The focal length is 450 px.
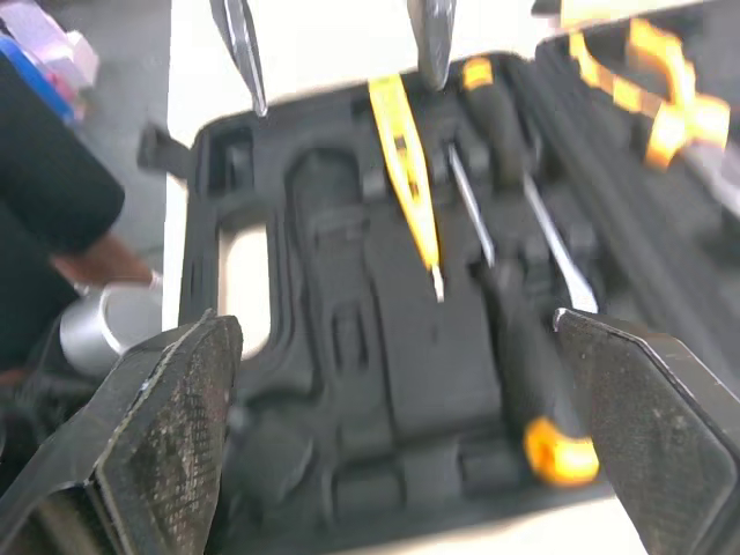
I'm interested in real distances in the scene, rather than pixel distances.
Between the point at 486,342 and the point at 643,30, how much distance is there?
208mm

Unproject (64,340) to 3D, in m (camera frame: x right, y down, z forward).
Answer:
(-0.239, 0.047, 0.354)

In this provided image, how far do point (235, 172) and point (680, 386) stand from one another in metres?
0.246

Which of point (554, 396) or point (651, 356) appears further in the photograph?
point (554, 396)

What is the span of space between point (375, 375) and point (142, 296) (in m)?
0.298

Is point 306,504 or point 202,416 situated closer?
point 202,416

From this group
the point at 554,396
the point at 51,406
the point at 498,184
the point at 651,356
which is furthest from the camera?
the point at 51,406

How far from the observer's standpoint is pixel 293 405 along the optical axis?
179mm

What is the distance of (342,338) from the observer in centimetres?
19.5

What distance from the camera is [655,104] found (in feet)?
0.714

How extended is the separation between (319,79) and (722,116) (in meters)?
0.230

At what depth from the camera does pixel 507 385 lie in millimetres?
165

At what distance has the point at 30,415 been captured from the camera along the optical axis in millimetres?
273

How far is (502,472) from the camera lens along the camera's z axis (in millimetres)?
159

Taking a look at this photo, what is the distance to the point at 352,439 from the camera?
170 millimetres

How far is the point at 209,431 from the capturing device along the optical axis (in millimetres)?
77

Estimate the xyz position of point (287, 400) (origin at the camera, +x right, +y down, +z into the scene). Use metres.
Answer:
(-0.032, 0.048, 0.179)

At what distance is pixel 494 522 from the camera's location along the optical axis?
14.8cm

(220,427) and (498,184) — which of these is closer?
(220,427)

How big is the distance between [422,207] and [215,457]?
156mm

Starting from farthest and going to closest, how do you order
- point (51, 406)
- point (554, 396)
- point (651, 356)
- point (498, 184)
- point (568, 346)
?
point (51, 406), point (498, 184), point (554, 396), point (568, 346), point (651, 356)

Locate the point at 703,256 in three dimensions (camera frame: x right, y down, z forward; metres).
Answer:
(0.127, -0.009, 0.170)

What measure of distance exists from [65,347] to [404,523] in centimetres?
32.0
